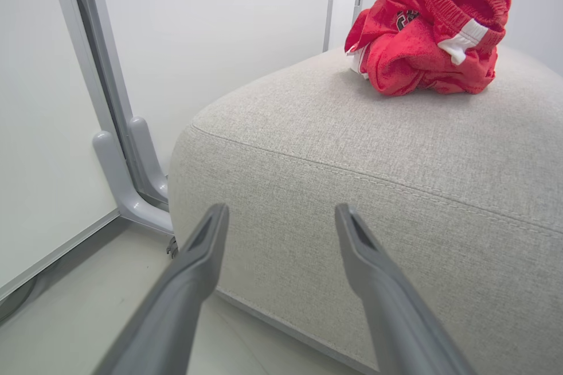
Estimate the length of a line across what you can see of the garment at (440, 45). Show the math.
Physical span ≈ 15.9 cm
Edges: (345, 45), (496, 45)
Apparent span = 496 − 345 = 151 px
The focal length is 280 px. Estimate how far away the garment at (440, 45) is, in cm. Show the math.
Distance = focal length × physical span ÷ apparent span = 280 × 15.9 ÷ 151 = 29.5 cm
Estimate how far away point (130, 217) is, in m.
0.60
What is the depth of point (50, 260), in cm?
48.5
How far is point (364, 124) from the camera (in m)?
0.27
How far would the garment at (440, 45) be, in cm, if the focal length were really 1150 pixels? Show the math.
Distance = focal length × physical span ÷ apparent span = 1150 × 15.9 ÷ 151 = 121.1 cm
